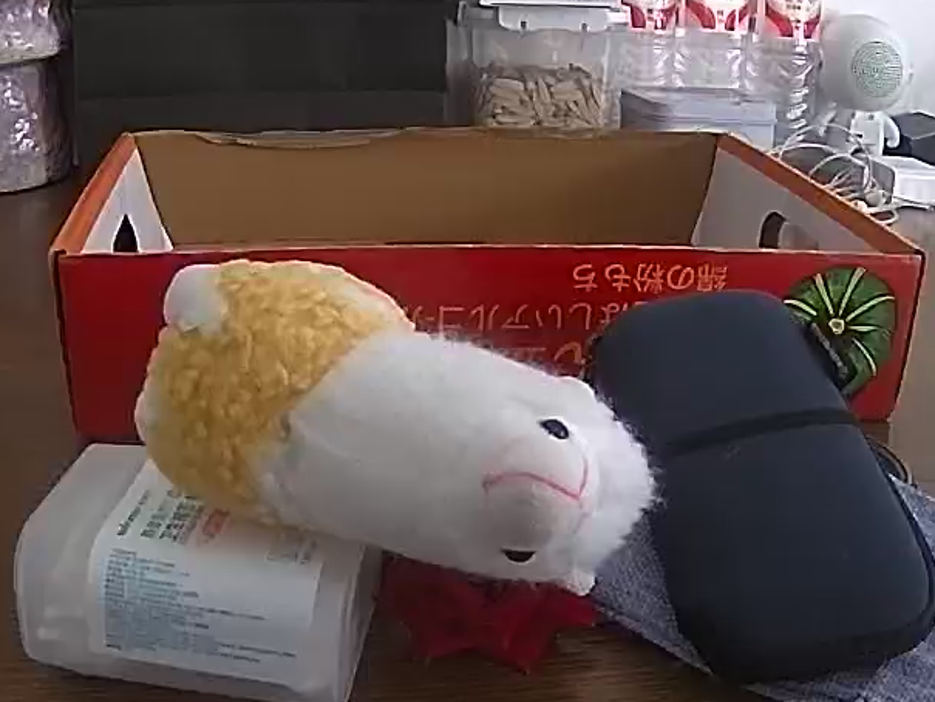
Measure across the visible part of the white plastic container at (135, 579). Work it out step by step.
Actual span ~ 8.7 cm
Opposite edges: (18, 545), (372, 601)
Span in pixels = sqrt((372 - 18)**2 + (601 - 545)**2) = 358 px
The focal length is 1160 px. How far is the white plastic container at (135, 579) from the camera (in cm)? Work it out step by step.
Depth = focal length * actual span / span in pixels = 1160 * 8.7 / 358 = 28.2 cm
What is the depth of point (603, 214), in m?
0.609
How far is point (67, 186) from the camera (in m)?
0.775
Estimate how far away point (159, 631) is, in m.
0.270
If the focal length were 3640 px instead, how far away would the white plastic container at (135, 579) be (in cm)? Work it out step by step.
Depth = focal length * actual span / span in pixels = 3640 * 8.7 / 358 = 88.5 cm
